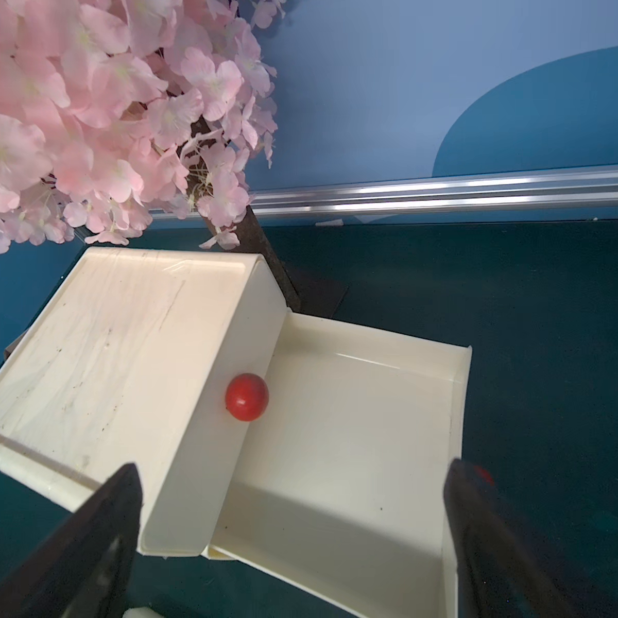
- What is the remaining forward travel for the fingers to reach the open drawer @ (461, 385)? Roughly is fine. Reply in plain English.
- Looks like 16cm.
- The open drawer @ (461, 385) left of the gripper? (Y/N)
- N
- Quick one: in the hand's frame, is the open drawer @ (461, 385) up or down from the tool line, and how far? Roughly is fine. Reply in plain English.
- Go 10cm down.
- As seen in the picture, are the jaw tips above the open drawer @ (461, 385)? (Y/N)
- N.
